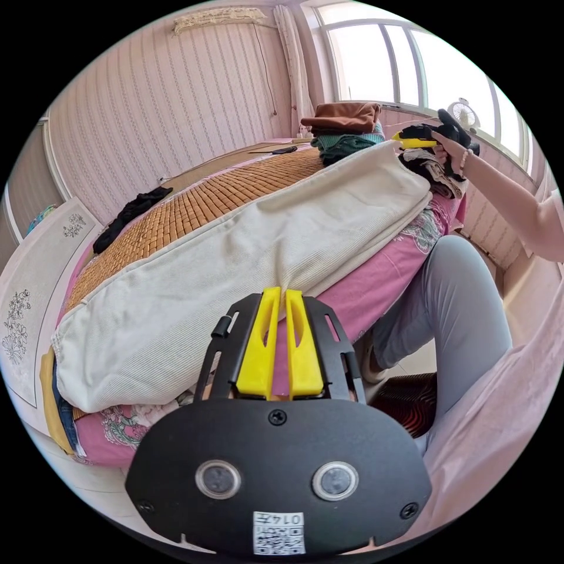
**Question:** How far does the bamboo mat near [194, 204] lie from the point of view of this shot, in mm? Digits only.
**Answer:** 565

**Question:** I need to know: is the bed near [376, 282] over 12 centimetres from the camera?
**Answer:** yep

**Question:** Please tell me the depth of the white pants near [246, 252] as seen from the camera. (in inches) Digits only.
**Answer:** 10.4

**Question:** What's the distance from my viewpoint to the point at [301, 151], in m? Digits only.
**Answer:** 0.873

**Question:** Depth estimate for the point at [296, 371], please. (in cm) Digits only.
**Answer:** 6.8

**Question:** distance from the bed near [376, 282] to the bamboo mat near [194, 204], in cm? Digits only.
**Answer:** 69.2

